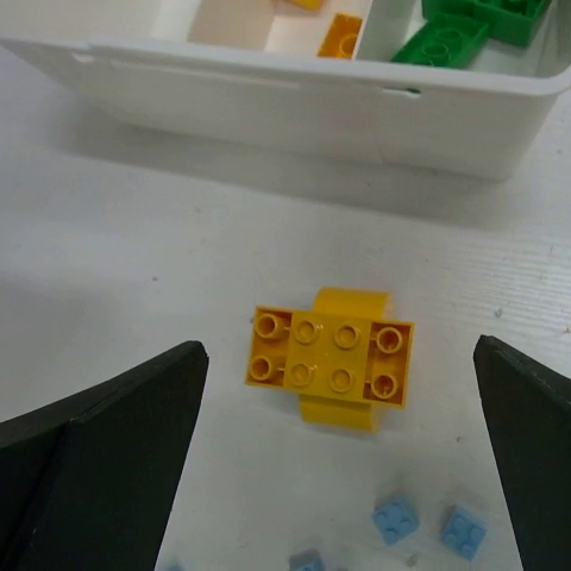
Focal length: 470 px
Prompt: If you flipped this picture across its horizontal axis, on which side of the green brick seen at (450, 41) would the yellow lego seen at (338, 353) be: right or left? Answer in JSON.
Response: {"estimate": "left"}

Prompt: Would the green brick seen at (450, 41) be left of centre in a horizontally flipped copy of this image? Answer in JSON.
Response: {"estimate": "yes"}

Prompt: Suppose the image is rotated 180 degrees. Which of the green brick seen at (450, 41) or the yellow lego seen at (338, 353) would end up nearer the top edge? Answer in JSON.
Response: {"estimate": "the yellow lego"}

Prompt: Seen from the camera, would moving rightward make the gripper's sideways miss of the small light blue square brick seen at (463, 534) worse? Answer in JSON.
Response: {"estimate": "no"}

Prompt: If the camera image is displayed rotated a half-turn, which side, right or left, would the small light blue square brick seen at (463, 534) be on relative to the yellow lego seen at (338, 353)? Answer in JSON.
Response: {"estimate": "left"}

